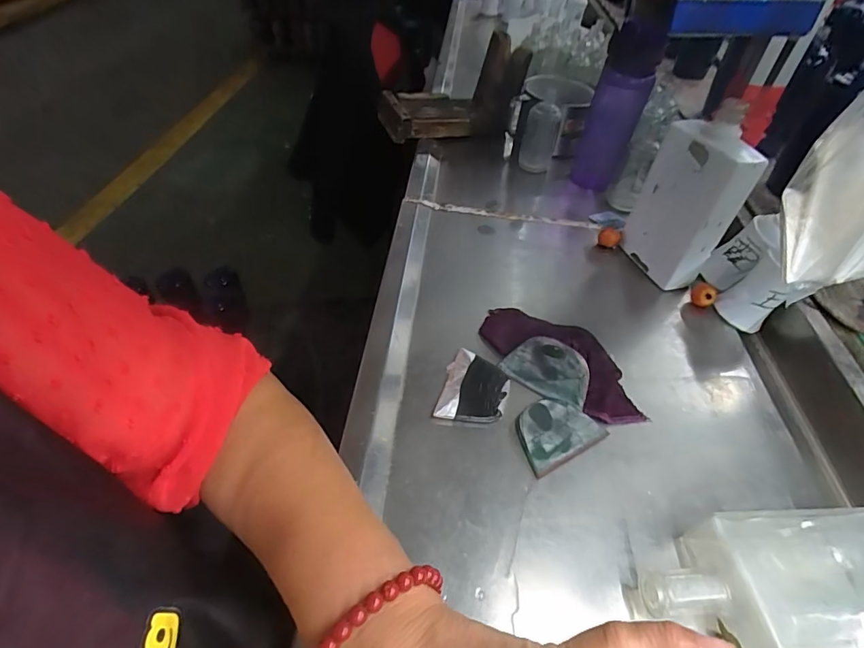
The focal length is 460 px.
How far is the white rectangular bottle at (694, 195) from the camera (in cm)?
56.1
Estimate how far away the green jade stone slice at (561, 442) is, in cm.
42.0
